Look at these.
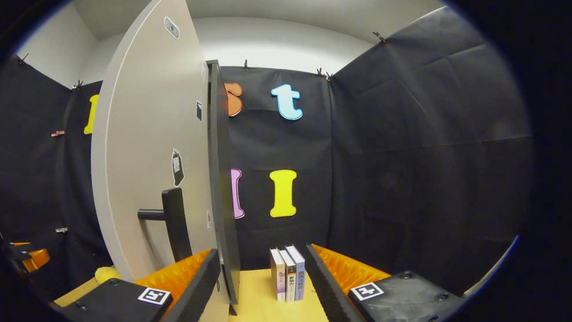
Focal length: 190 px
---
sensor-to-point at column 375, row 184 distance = 82 centimeters.
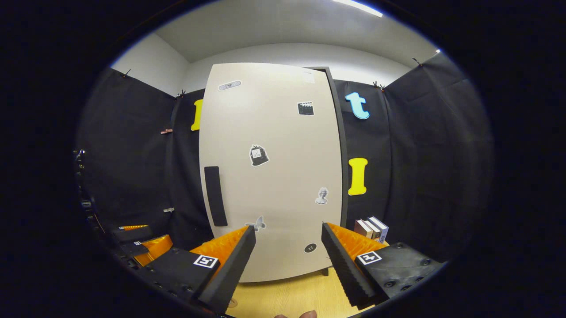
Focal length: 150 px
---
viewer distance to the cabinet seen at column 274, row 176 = 33 centimeters.
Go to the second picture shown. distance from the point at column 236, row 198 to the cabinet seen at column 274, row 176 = 11 centimeters.
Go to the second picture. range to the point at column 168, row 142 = 74 centimeters.
